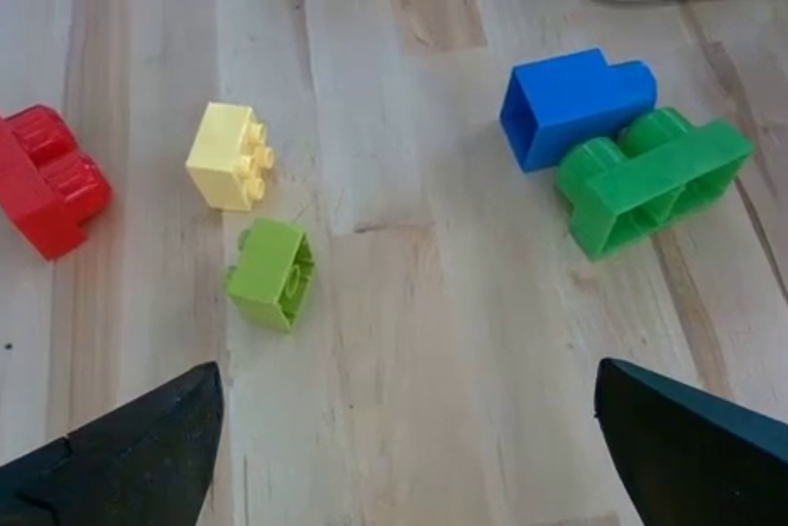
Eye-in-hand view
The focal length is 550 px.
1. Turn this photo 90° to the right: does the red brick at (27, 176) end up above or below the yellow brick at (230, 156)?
Above.
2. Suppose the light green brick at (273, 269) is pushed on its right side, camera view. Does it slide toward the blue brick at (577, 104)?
No.
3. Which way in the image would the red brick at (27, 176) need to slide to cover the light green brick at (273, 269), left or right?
Right.
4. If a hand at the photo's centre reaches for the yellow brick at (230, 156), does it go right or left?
Left.
